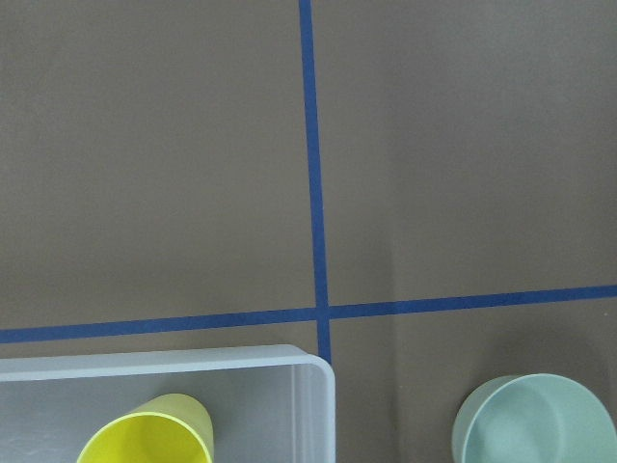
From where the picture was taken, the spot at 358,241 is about 14.1 in away.
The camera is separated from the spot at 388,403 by 13.7 in.
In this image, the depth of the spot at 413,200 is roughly 14.4 in.
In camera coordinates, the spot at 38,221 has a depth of 13.0 in.
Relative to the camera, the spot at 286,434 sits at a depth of 13.3 in.
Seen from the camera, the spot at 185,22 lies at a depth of 14.0 in.
